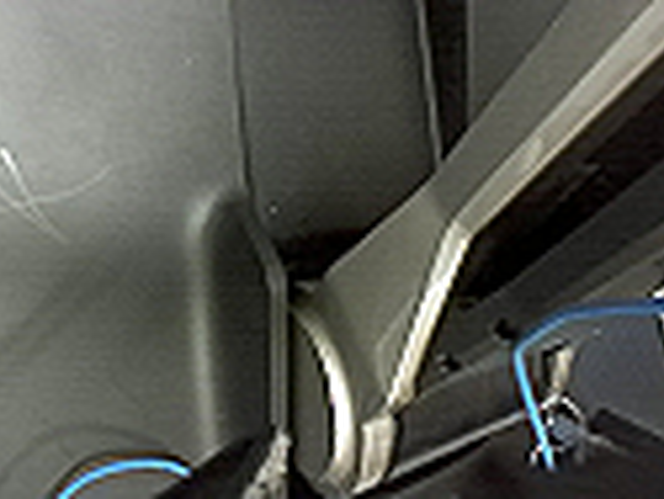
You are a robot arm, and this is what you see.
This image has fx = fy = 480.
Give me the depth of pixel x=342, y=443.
241 mm

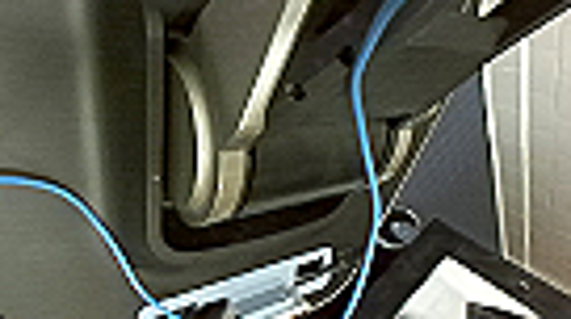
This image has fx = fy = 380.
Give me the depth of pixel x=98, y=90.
244 mm

